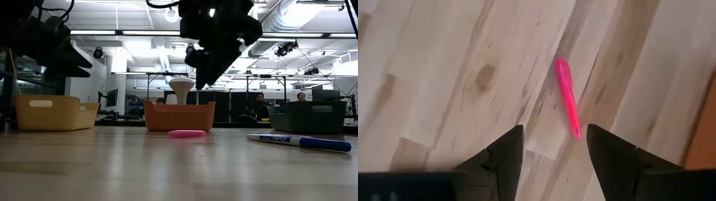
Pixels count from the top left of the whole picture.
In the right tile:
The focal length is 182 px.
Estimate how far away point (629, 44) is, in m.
0.20
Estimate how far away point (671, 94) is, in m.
0.20
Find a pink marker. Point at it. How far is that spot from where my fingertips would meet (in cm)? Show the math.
Where the fingertips would meet: at (558, 131), depth ≈ 10.9 cm
Pink marker: at (568, 105), depth ≈ 19.7 cm
Ahead = object depth − fingertip depth = 19.7 − 10.9 = 8.8 cm
Right of the fingertips ≈ 1.9 cm
Down from the fingertips ≈ -1.4 cm
Distance = √(ahead² + right² + down²) = √(8.8² + 1.9² + (-1.4)²) = 9.1 cm
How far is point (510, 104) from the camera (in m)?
0.21
